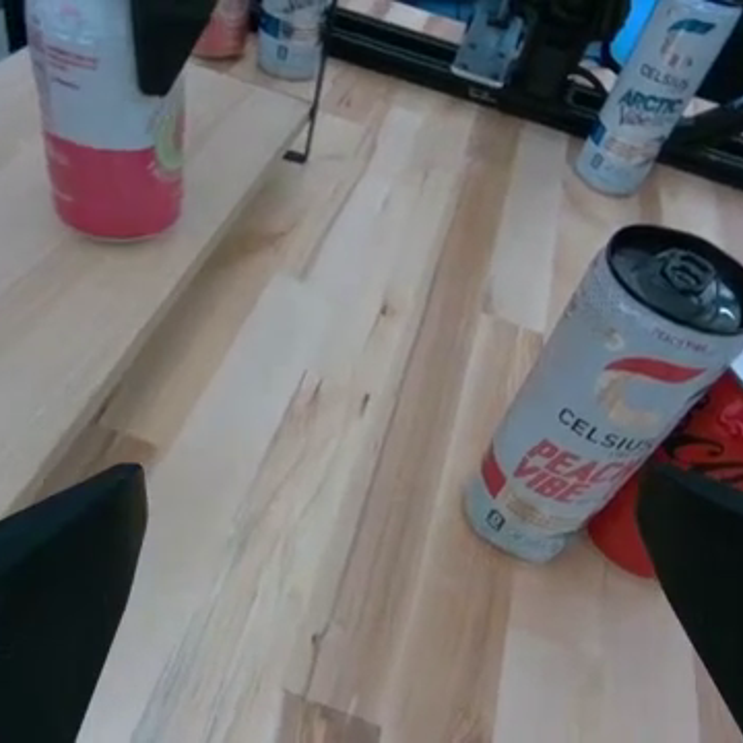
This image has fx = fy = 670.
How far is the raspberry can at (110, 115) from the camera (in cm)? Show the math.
True size ≈ 6.3 cm
Edge pixels: (44, 125), (182, 105)
Size in the image = √((182 - 44)² + (125 - 105)²) = 139 px
Depth = focal length × true size / size in the image = 670 × 6.3 / 139 = 30.4 cm
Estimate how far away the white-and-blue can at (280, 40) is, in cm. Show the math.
True size ≈ 5.4 cm
Edge pixels: (259, 40), (320, 40)
Size in the image = 320 - 259 = 61 px
Depth = focal length × true size / size in the image = 670 × 5.4 / 61 = 59.3 cm
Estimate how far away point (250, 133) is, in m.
0.44
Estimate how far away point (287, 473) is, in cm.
32.9
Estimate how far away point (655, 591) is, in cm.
32.3
